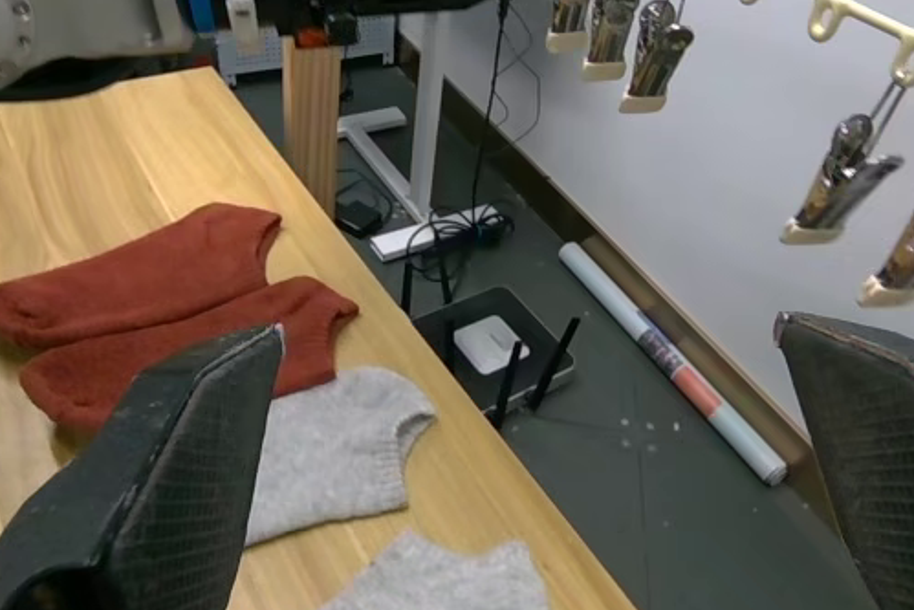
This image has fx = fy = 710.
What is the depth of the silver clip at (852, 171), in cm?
27.7
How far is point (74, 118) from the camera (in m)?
0.601
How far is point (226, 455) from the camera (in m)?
0.083
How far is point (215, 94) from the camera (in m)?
0.658
